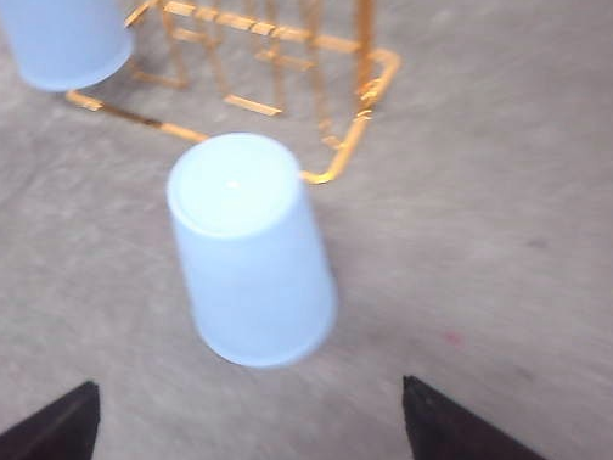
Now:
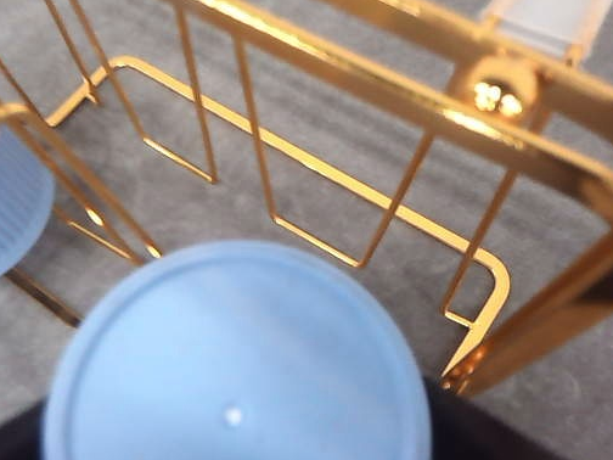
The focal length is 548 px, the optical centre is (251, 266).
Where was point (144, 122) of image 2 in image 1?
[172, 27]
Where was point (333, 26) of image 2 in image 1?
out of view
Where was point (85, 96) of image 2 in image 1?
[133, 20]
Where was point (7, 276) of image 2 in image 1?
[102, 108]
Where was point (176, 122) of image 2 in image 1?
[192, 23]
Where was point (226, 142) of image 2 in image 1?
[224, 28]
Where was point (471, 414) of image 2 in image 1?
on the gripper
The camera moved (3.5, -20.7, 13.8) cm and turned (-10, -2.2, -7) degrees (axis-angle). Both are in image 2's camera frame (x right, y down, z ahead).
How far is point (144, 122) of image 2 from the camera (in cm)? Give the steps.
Same point in image 1: (172, 27)
Lens distortion: small
With the camera's turn undone = (172, 27) rotated by (10, 2.2, 7) degrees = (225, -104)
Shift in y = -104 - 122 = -226 px
Pixels from centre = -104 - 266 = -370 px
Depth = (focal length × move down - pixels from centre × move ahead) / shift = (548 × (-20.7) - (-370) × 13.8) / (-226) = (-11343.6 - (-5106)) / (-226) = -6237.6 / (-226) = 27.6 cm
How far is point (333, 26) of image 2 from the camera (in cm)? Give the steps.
Same point in image 1: out of view, so can't triangulate
Estimated depth ≈ 28.7 cm
